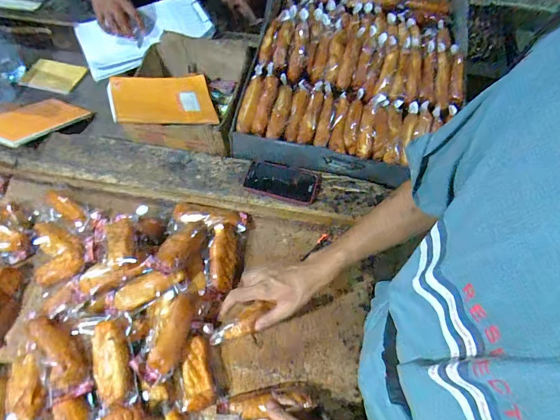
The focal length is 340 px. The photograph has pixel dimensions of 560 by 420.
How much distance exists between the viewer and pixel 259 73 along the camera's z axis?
711 millimetres

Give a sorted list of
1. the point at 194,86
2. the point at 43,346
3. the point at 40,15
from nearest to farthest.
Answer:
1. the point at 43,346
2. the point at 194,86
3. the point at 40,15

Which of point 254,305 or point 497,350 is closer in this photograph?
point 497,350

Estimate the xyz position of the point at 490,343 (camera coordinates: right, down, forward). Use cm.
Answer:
(15.7, 10.0, 25.4)

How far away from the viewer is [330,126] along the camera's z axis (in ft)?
2.275

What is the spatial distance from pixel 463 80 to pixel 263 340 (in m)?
0.692

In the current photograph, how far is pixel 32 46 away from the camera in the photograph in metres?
1.001

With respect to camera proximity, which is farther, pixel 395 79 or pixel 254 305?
pixel 395 79

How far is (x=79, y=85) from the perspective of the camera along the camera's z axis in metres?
0.958

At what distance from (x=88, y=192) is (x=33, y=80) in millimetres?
484

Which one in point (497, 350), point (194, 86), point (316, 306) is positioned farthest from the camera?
point (194, 86)

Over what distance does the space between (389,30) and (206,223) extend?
64.8 cm

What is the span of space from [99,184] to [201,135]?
0.853 ft

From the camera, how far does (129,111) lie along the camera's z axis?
0.669m

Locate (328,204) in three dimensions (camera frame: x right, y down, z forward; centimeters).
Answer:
(10.0, -1.2, 69.2)

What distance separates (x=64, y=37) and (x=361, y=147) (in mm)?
966

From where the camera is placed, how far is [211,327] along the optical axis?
23.44 inches

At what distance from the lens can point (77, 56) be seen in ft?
3.464

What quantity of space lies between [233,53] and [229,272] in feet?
1.837

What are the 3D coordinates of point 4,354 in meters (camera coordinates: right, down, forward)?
(-0.491, 0.257, 0.604)

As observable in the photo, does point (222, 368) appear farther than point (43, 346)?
Yes

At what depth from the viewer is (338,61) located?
73.9cm

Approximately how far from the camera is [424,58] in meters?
0.754
